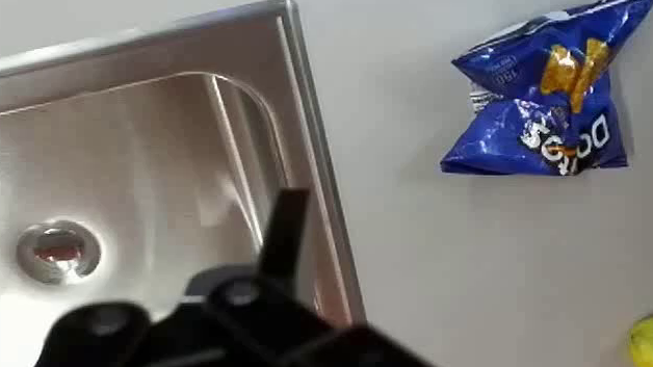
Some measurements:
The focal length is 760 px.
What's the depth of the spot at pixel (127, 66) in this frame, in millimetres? 458 millimetres.
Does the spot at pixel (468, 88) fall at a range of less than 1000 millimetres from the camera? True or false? True.
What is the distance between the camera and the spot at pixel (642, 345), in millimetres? 611 millimetres.
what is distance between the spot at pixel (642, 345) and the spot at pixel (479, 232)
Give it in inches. 7.0 inches.
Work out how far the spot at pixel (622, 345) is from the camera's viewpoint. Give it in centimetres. 63.8 centimetres.
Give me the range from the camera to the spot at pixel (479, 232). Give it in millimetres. 560 millimetres.
